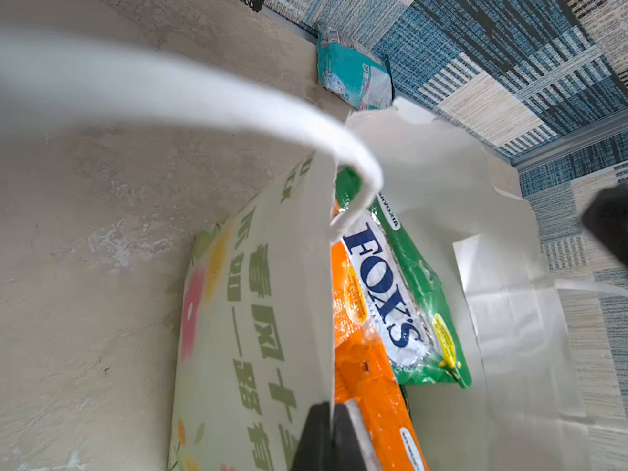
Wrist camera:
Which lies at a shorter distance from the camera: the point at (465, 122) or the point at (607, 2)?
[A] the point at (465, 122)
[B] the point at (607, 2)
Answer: B
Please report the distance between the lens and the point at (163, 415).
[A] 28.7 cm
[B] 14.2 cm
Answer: A
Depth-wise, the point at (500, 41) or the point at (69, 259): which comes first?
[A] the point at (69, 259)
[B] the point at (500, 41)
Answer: A
